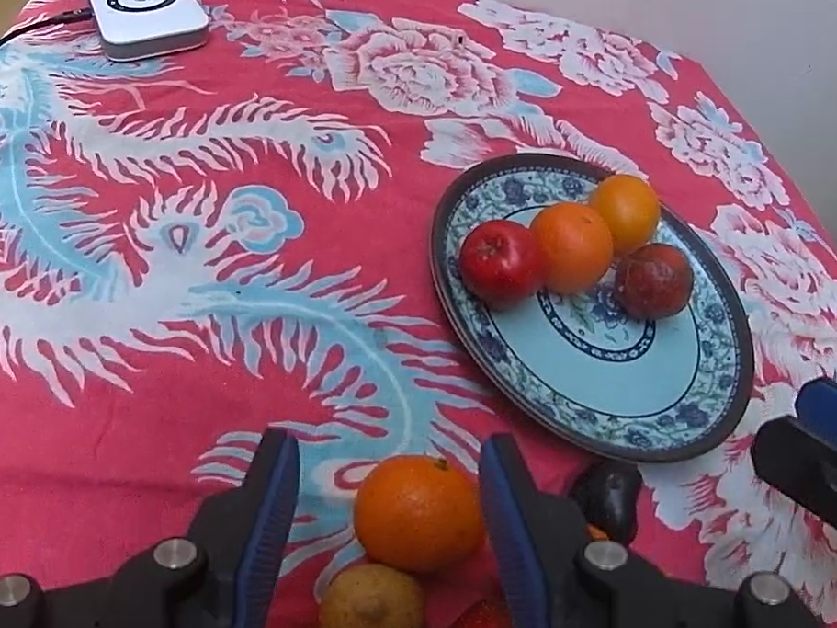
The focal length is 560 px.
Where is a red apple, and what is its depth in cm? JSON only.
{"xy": [502, 265], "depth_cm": 18.4}
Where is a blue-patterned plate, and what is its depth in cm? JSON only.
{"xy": [619, 385], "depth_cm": 19.3}
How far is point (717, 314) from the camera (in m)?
0.222
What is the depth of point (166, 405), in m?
0.157
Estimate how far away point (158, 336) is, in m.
0.169
